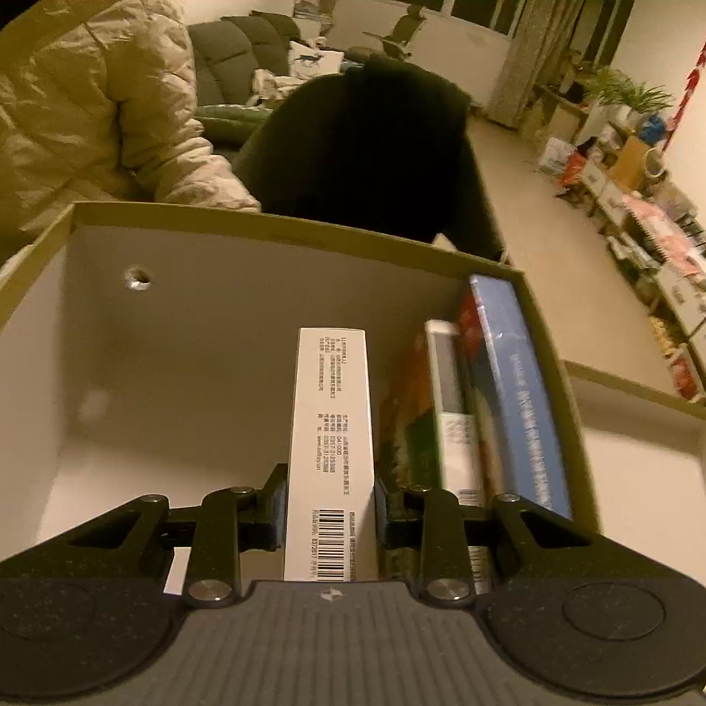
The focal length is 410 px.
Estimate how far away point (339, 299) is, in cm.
21.4
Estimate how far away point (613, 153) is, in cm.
209.0
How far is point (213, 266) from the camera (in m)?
0.201
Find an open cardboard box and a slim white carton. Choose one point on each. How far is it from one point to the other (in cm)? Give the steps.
Open cardboard box: at (28, 261), depth ≈ 14.0 cm
Slim white carton: at (331, 435), depth ≈ 11.9 cm
Difference in the image plane ≈ 15.3 cm
Depth difference = 14.0 - 11.9 = 2.1 cm
Straight-line distance = sqrt(difference in the image plane^2 + depth difference^2) = sqrt(15.3^2 + 2.1^2) = 15.4 cm
